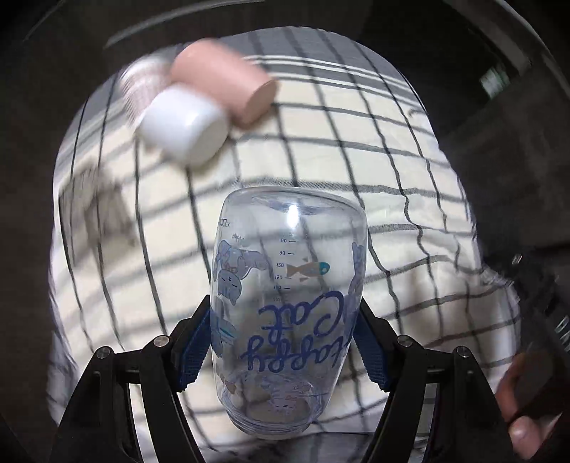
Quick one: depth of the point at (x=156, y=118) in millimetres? 141
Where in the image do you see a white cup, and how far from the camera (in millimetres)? (x=184, y=123), 144mm
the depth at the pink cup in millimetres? 155
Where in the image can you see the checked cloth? (x=356, y=171)
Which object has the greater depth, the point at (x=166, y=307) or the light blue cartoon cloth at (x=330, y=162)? Not found
